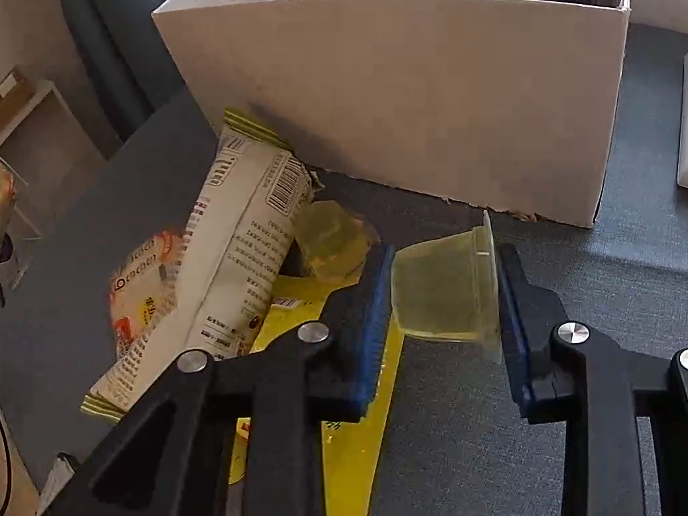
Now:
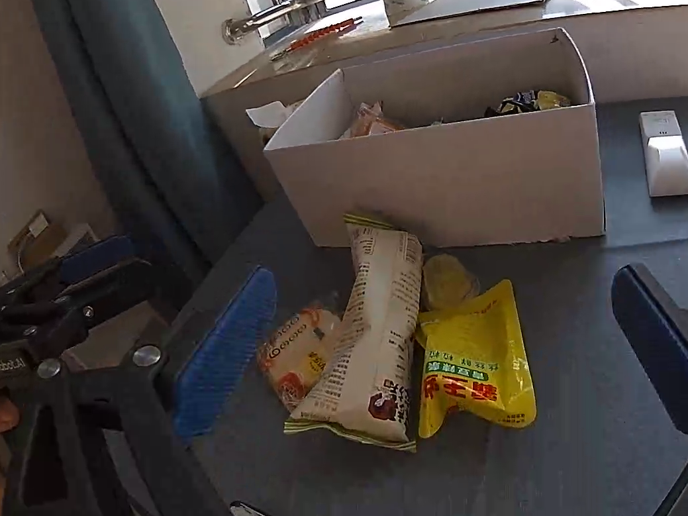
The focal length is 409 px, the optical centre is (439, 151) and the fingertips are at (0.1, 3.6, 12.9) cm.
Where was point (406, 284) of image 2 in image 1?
[257, 242]
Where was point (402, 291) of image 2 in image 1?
[248, 252]
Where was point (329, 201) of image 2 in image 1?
[222, 90]
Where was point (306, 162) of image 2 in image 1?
[204, 30]
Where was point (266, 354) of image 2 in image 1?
[113, 282]
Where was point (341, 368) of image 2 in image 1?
[142, 345]
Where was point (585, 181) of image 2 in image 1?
[587, 132]
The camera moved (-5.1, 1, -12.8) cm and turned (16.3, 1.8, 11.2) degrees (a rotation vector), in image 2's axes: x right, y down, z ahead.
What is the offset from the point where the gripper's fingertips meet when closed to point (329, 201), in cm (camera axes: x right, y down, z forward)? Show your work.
In image 1: (222, 90)
Lens distortion: too large to triangulate
Depth by eye ≈ 35.7 cm
Right of the camera ≈ -9.9 cm
Down from the camera ≈ 4.5 cm
From the fingertips = (right, down, depth) - fingertips = (-9.9, 4.5, 35.7) - (0.1, 3.6, 12.9) = (-10.0, 0.9, 22.8) cm
Would closing now pinch that exact spot? no
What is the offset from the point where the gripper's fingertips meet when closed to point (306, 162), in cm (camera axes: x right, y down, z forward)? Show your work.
In image 1: (204, 30)
Lens distortion: too large to triangulate
Depth by eye ≈ 33.6 cm
Right of the camera ≈ -11.3 cm
Down from the camera ≈ 1.0 cm
From the fingertips = (right, down, depth) - fingertips = (-11.3, 1.0, 33.6) - (0.1, 3.6, 12.9) = (-11.4, -2.6, 20.7) cm
Would closing now pinch that exact spot? no
